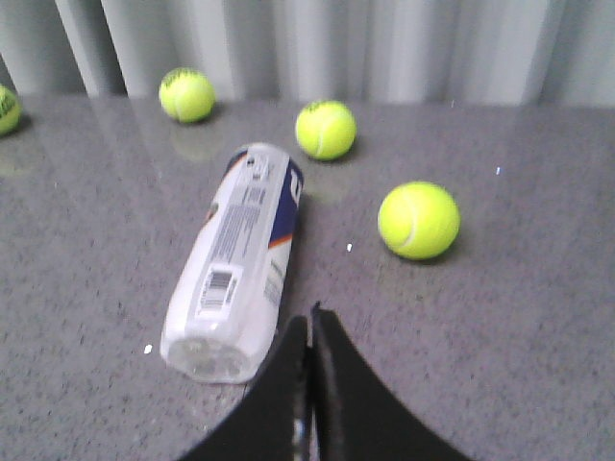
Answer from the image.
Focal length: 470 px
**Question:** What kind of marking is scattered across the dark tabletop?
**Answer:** The tabletop is covered with small white speckles.

**Question:** How far does the arm still need to advance before the fingertips are even with the can located at (241,254)?
**Answer:** approx. 198 mm

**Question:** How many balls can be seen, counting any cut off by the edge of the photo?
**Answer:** Four balls

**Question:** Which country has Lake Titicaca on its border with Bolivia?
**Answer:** Peru shares Lake Titicaca with Bolivia.

**Question:** For alignment with the can located at (241,254), is a left correction of the hand required? Yes or no?
**Answer:** yes

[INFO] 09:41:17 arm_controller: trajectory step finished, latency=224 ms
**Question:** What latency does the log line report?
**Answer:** 224 ms

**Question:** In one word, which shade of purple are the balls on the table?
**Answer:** Yellow-green

